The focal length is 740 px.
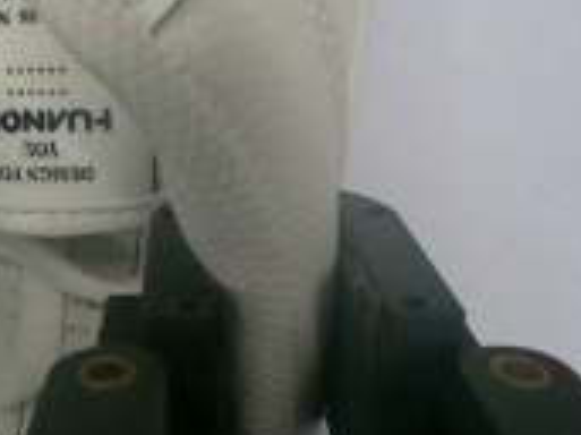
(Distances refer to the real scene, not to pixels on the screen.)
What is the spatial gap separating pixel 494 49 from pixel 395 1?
0.075ft

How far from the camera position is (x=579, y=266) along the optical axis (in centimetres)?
15.7

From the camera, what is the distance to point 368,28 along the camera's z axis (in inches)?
6.35

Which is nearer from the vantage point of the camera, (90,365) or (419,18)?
(90,365)

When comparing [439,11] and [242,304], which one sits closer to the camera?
[242,304]

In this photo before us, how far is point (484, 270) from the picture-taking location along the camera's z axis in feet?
0.522

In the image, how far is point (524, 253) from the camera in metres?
0.158

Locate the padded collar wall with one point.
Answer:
(256, 124)

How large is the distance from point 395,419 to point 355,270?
0.059 feet

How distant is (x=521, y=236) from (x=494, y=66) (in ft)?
0.117

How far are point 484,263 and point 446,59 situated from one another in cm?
4.3

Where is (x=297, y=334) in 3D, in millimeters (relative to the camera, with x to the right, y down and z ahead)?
(1, 14, 87)

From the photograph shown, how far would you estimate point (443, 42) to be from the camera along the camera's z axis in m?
0.160

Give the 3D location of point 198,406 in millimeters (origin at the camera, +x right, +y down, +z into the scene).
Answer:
(-10, 20, 78)

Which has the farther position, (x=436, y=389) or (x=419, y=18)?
(x=419, y=18)

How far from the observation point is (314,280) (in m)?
0.089

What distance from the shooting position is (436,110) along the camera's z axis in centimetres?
16.0

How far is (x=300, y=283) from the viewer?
87mm
